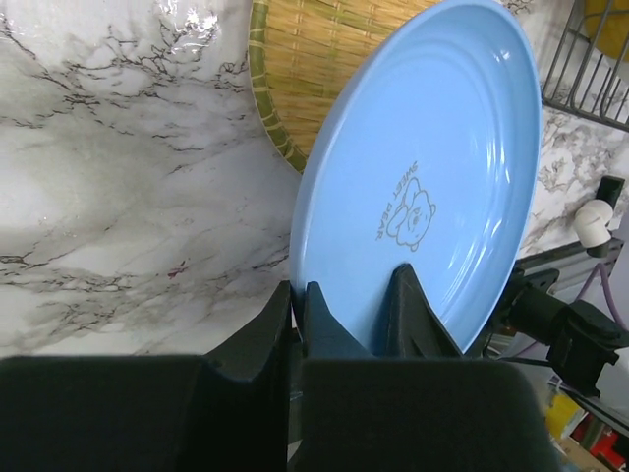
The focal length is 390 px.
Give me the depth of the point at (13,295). 0.208 m
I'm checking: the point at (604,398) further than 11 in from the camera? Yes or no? yes
